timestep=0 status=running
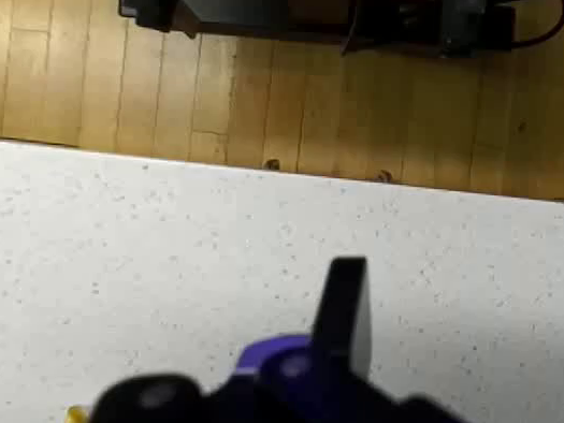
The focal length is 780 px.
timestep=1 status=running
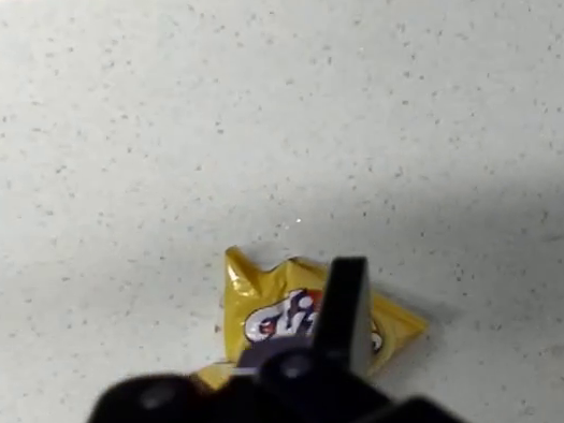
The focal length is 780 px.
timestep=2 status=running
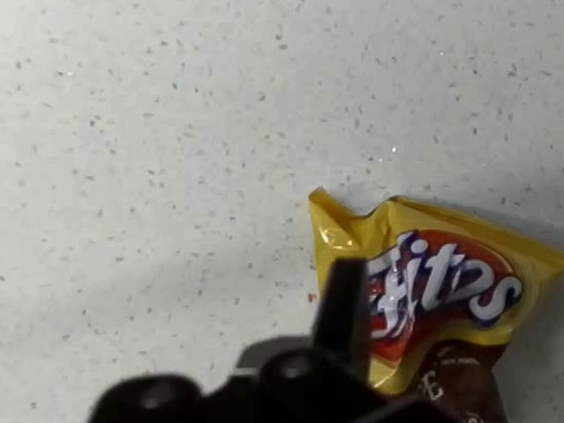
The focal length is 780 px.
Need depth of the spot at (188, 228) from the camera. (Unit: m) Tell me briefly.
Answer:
Around 0.4 m.
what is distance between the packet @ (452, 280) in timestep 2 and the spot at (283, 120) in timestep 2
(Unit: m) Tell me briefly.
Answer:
approx 0.1 m
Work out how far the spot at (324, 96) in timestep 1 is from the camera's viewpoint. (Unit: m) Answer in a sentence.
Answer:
It's about 0.4 m away.
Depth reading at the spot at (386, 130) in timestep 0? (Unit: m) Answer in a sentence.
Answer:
I'd say 1.3 m.
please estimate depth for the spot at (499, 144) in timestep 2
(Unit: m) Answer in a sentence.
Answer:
It's roughly 0.3 m from the lens.
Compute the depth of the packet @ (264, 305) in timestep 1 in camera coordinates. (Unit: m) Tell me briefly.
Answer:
Close to 0.4 m.
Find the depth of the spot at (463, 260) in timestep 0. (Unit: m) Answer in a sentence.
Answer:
Its depth is about 0.5 m.
